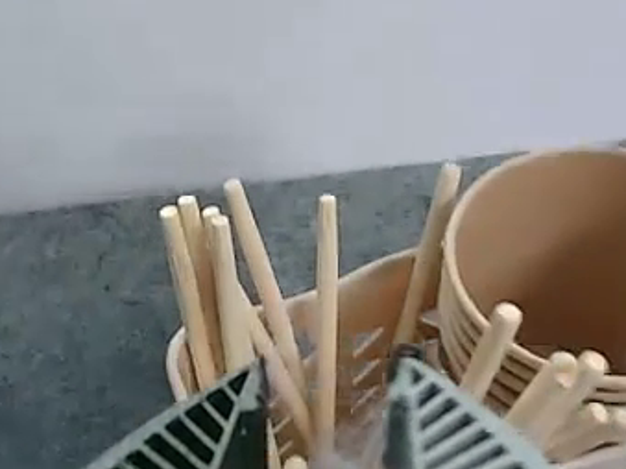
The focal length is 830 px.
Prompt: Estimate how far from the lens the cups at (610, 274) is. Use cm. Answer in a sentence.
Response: The camera is separated from the cups at (610, 274) by 25.3 centimeters.

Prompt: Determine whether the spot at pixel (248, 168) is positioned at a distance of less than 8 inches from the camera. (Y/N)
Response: N.

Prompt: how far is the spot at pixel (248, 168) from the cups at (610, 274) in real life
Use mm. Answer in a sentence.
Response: The cups at (610, 274) and the spot at pixel (248, 168) sit about 274 millimeters from each other.

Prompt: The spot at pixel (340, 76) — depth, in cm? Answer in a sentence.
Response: The distance between the lens and the spot at pixel (340, 76) is 46.1 centimeters.

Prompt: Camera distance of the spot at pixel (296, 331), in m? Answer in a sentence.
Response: In this image, the depth of the spot at pixel (296, 331) is roughly 0.242 meters.

